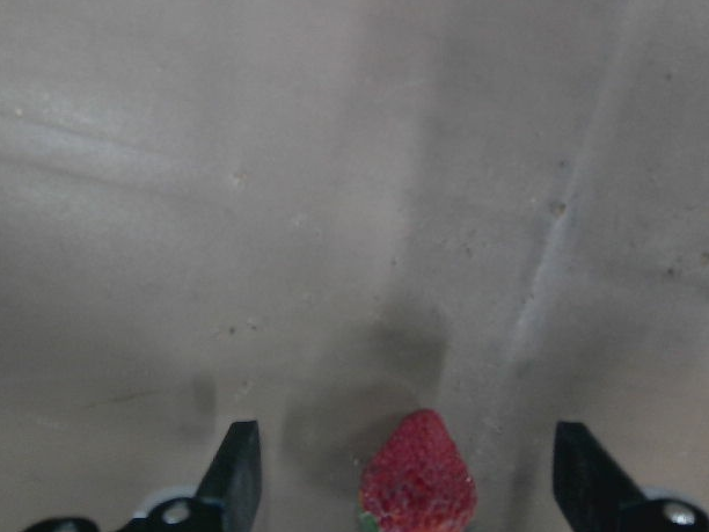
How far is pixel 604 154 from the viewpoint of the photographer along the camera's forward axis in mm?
155

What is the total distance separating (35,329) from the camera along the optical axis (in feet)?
0.46

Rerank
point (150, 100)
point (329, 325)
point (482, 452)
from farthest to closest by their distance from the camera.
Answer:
point (482, 452), point (329, 325), point (150, 100)

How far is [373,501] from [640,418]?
99 millimetres

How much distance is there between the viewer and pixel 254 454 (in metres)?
0.13

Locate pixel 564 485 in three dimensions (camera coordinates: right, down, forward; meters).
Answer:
(0.051, 0.053, 0.130)

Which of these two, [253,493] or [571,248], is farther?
[571,248]

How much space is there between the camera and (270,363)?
0.15 meters

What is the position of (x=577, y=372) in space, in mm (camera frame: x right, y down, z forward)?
(72, 35, 175)

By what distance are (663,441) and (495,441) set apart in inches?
2.58

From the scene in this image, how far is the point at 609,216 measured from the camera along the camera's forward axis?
0.16 metres

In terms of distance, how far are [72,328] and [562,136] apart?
0.467 ft

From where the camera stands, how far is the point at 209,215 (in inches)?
5.50

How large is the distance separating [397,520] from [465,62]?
0.412 feet

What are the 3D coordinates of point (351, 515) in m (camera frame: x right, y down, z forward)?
(-0.001, 0.080, 0.174)

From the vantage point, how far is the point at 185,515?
9.8cm

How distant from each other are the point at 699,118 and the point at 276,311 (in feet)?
0.44

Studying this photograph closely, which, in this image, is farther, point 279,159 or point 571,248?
point 571,248

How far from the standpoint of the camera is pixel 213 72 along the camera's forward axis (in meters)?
0.13

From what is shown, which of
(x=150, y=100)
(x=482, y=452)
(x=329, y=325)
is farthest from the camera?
(x=482, y=452)

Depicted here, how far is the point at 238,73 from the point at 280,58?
0.036 ft

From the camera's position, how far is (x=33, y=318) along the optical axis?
5.47 inches
